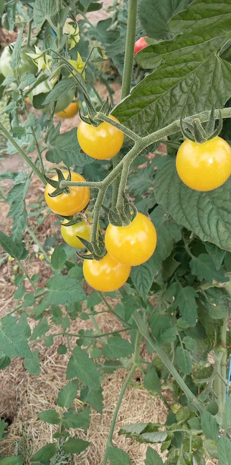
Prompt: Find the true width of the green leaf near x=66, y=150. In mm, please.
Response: 34 mm.

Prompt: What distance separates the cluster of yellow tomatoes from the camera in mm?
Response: 261 mm.

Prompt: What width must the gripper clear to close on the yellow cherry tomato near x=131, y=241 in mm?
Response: 29 mm.

